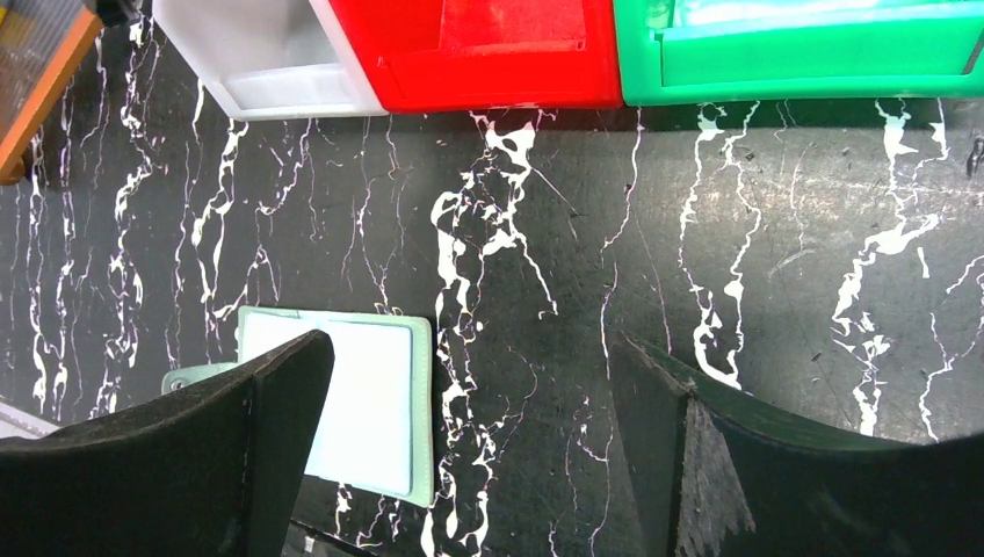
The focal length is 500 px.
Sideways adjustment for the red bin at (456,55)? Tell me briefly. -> About 0.6 cm to the left.
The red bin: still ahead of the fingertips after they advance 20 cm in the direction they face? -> no
